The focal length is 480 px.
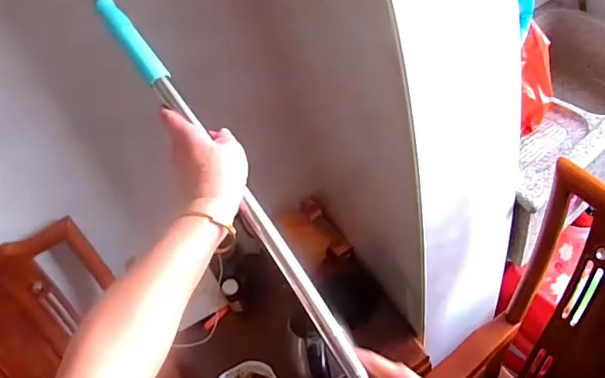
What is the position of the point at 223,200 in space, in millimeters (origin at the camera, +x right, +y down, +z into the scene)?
(-73, 10, 435)

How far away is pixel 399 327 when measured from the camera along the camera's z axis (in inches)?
42.78

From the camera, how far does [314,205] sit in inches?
49.41

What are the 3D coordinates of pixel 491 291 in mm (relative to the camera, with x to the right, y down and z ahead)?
(485, 235, 1105)

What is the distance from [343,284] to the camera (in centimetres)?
118.5

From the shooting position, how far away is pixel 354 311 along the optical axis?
3.828ft

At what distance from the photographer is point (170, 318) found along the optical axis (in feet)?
1.265

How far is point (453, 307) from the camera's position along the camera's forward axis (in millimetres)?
1005

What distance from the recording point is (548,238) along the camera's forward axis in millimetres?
771

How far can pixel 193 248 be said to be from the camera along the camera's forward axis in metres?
0.400

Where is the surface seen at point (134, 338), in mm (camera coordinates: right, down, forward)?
(-128, 117, 343)

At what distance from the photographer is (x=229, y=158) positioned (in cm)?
45.3
